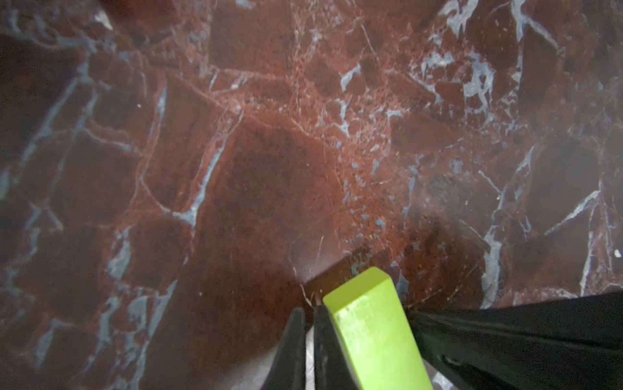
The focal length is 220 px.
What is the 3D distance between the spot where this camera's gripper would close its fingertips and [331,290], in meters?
0.01

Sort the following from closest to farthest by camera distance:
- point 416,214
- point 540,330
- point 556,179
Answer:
point 540,330 → point 416,214 → point 556,179

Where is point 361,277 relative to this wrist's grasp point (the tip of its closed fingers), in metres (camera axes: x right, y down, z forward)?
(0.024, -0.015, 0.005)

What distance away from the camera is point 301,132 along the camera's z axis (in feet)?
0.33

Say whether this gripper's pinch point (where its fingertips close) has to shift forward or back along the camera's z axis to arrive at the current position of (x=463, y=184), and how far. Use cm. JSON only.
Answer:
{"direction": "forward", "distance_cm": 2.6}

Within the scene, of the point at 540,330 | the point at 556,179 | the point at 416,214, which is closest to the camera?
the point at 540,330

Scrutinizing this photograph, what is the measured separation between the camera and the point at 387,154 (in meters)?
0.11

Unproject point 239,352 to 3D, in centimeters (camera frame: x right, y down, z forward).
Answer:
(-3.0, 6.3, 9.3)

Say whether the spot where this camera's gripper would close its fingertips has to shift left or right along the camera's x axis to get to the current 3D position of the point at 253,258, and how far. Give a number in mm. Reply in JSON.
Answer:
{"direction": "left", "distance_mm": 24}

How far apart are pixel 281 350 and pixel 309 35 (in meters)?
0.12

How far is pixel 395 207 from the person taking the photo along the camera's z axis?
111 mm

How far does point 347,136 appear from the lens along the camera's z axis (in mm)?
105

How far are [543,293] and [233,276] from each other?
0.612ft

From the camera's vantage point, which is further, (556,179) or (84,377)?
(556,179)

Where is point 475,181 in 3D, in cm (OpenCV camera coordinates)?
(9.4, -0.7, 12.4)

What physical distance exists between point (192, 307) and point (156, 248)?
0.087 ft

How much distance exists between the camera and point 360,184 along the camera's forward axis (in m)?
0.11

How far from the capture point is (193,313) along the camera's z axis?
0.292ft

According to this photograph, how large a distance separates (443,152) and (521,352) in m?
0.08

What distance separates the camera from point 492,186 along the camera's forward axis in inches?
4.99

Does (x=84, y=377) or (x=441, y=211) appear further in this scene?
(x=441, y=211)

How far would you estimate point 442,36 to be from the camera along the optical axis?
118 mm

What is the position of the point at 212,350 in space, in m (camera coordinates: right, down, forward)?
(-0.041, 0.061, 0.091)

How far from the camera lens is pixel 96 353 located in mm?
81

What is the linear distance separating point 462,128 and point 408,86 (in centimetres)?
4.0

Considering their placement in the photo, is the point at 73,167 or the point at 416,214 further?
the point at 416,214

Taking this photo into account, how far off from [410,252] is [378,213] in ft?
0.09
